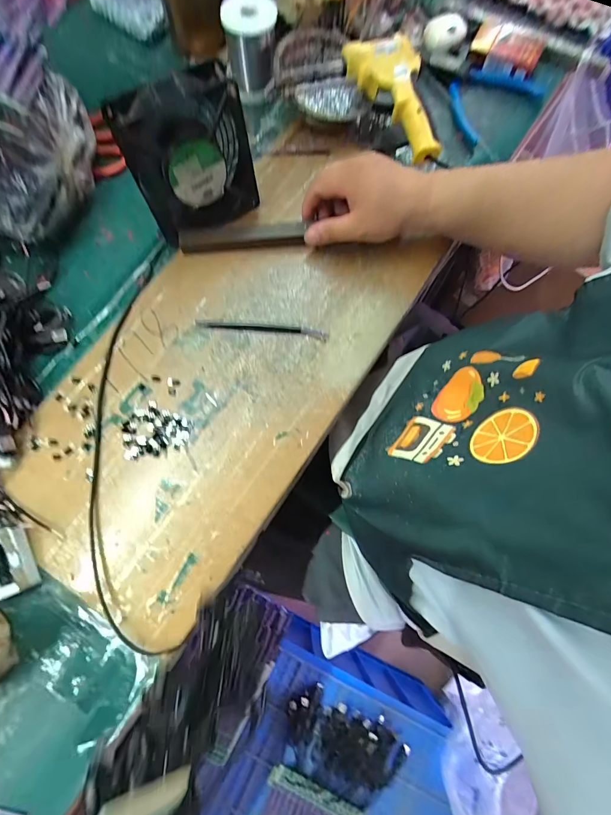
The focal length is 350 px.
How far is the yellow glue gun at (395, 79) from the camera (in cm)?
41.4
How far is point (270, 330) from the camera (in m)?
0.382
